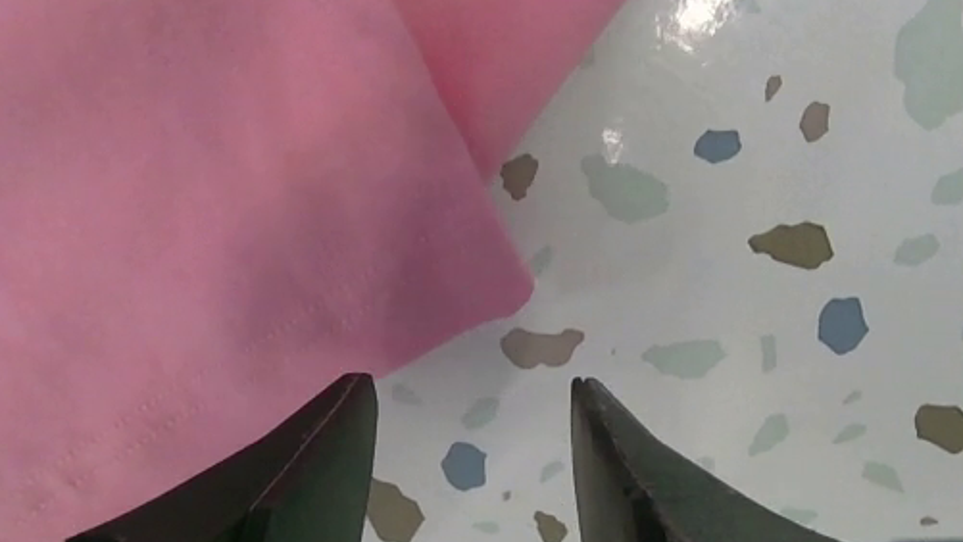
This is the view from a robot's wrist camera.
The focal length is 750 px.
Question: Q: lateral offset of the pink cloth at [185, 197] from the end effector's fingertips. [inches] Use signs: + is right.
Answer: -2.4

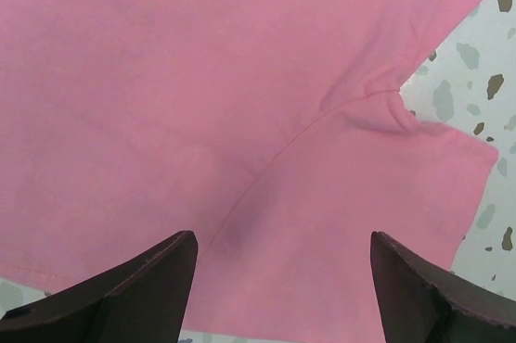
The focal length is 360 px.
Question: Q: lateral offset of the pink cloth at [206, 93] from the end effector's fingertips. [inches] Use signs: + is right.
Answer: -1.9

